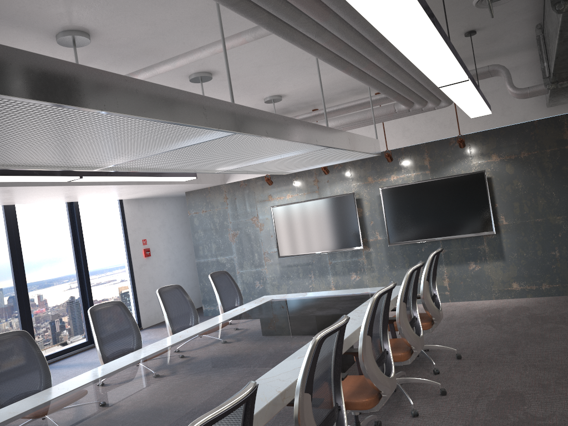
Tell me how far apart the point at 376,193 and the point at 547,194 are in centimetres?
249

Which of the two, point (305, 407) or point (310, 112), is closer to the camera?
point (305, 407)

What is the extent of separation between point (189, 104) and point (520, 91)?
15.4ft

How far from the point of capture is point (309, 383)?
2.29 metres

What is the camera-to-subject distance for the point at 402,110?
613 cm

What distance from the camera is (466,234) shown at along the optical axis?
7427 millimetres

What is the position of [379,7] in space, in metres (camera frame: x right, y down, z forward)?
(0.37, -0.79, 1.90)

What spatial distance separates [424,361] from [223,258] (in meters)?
5.27

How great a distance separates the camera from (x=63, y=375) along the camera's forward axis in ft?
22.6

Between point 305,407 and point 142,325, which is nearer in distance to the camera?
point 305,407

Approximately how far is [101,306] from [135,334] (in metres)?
0.42

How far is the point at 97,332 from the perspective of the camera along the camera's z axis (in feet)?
14.8

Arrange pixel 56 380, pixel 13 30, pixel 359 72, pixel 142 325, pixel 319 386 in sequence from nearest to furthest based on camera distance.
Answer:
pixel 319 386 → pixel 13 30 → pixel 359 72 → pixel 56 380 → pixel 142 325

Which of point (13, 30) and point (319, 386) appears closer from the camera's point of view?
point (319, 386)

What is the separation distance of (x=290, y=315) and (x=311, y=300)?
699mm

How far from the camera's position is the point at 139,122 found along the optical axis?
258 cm

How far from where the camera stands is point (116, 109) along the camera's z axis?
2.25m

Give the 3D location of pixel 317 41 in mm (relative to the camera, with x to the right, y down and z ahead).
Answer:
(219, -1117, 3212)

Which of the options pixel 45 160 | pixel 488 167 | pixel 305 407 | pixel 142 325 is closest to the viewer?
pixel 305 407

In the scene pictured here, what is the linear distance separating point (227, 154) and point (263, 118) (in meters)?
0.78

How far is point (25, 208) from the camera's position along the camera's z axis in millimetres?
7861

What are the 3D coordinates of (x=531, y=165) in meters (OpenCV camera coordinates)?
(3.56, -0.69, 7.09)

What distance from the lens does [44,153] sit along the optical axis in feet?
9.80
